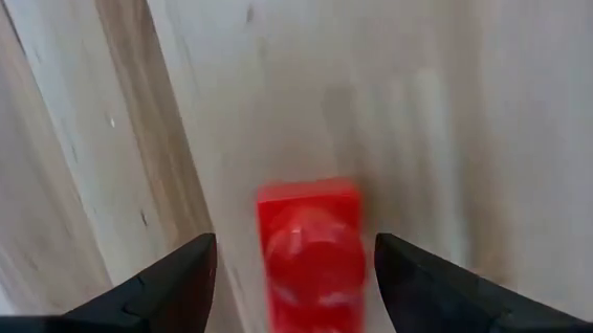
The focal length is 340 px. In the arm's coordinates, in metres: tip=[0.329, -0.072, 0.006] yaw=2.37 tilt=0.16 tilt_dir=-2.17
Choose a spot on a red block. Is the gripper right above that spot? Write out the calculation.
Red block: at (311, 274)
Spot straight below the gripper: (299, 250)
Offset right in the picture ≈ 0.003 m
Offset up in the picture ≈ -0.004 m
Picture right, in the arm's axes = (cos(yaw), sin(yaw)) = (cos(2.37), sin(2.37)) = (-0.717, 0.697)
Picture up, in the arm's axes = (-sin(yaw), cos(yaw)) = (-0.697, -0.717)
Move = offset right × picture right + offset up × picture up = 0.003 × (-0.717, 0.697) + (-0.004) × (-0.697, -0.717) = (0.001, 0.005) m
Goal = tip + move = (0.329, -0.072) + (0.001, 0.005) = (0.330, -0.067) m
Length of the move = √(0.001² + 0.005²) = 0.005 m
Lined up (within 0.02 m)? 0.005 < 0.02, so yes
